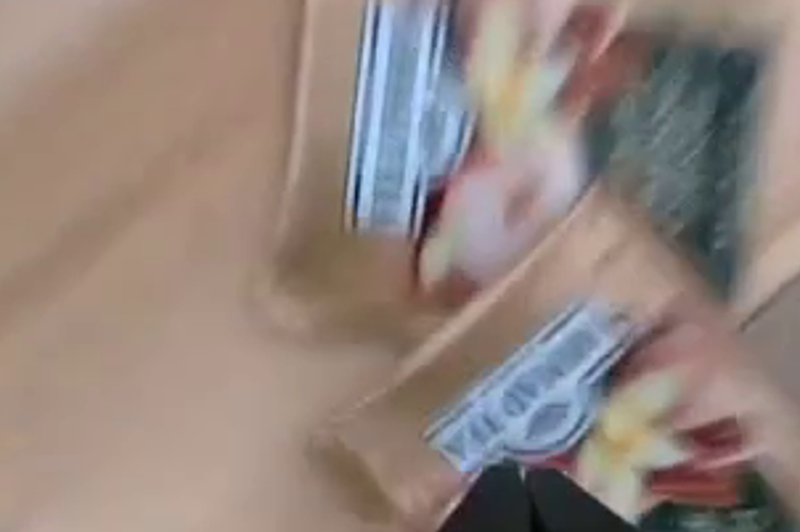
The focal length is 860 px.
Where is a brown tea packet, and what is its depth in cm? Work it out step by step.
Location: (536, 62)
Edges: (297, 117), (746, 156)
Apparent size = sqrt((746 - 297)^2 + (156 - 117)^2) = 451 px
Real size: about 7.0 cm
Distance = focal length * real size / apparent size = 860 * 7.0 / 451 = 13.3 cm
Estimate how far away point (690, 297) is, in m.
0.134
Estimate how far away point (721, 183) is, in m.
0.135
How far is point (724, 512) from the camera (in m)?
0.137
